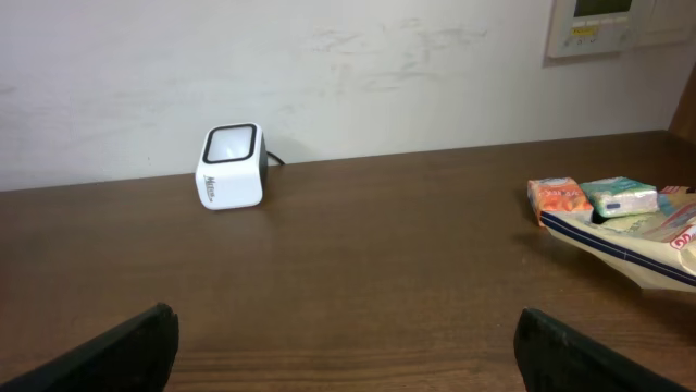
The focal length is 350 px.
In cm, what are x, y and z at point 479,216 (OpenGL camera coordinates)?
(16.6, -2.6, -43.7)

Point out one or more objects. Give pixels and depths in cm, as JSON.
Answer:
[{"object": "scanner", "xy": [232, 164], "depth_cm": 48.8}]

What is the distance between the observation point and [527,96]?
58.7 centimetres

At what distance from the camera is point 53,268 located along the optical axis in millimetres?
424

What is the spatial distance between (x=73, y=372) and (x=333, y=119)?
0.565m

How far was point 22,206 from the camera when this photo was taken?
0.585m

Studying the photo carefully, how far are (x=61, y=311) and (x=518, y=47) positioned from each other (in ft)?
2.265

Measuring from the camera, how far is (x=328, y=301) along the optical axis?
33.7 cm

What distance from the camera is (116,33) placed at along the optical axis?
0.532m

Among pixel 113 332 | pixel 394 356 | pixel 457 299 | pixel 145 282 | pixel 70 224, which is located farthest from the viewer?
pixel 70 224

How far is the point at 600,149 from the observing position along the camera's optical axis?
571mm

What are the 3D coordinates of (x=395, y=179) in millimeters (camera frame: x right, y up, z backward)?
(78, 24, -546)

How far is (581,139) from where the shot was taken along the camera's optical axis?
60.9cm

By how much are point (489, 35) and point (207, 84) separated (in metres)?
0.454

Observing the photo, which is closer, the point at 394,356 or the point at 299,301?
the point at 394,356

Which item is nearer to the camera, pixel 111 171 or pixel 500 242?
pixel 500 242

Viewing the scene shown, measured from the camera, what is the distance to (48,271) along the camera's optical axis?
418 millimetres

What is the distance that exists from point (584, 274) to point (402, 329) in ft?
0.612
